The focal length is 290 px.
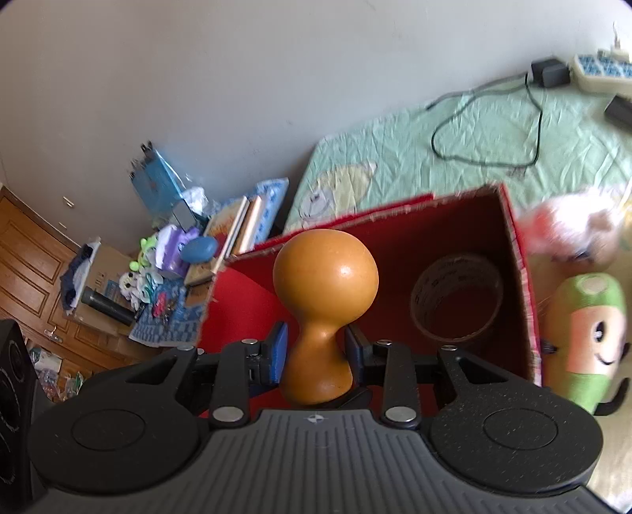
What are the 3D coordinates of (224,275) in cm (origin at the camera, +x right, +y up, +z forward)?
(-8.9, -1.7, 28.2)

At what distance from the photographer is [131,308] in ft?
2.672

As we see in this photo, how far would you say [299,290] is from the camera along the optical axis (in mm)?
121

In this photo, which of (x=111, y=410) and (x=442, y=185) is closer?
(x=111, y=410)

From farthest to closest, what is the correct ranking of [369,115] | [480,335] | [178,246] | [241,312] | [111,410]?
1. [178,246]
2. [369,115]
3. [241,312]
4. [480,335]
5. [111,410]

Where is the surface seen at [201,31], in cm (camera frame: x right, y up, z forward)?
(-20.0, 39.7, 37.8)

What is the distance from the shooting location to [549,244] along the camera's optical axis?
0.561ft

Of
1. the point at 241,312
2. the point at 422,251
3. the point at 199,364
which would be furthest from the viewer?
the point at 241,312

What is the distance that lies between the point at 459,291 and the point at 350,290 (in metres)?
0.148

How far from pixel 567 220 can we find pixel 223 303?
30.4 centimetres

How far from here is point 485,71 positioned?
0.334 meters

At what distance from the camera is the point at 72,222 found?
1203 millimetres

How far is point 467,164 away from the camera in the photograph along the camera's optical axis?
0.311 meters

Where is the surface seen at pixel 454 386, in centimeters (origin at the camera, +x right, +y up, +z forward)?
(3.5, -3.2, 6.4)

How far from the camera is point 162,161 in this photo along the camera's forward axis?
25.10 inches

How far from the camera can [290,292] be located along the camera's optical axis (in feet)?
0.406

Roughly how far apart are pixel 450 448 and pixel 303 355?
3.19 inches

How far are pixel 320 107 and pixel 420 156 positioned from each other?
0.219 metres

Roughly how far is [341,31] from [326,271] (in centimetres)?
42.1

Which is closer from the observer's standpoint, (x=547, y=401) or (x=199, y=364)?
(x=547, y=401)

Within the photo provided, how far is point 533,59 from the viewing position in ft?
0.916

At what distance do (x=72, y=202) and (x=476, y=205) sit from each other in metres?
1.517

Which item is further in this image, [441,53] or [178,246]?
[178,246]
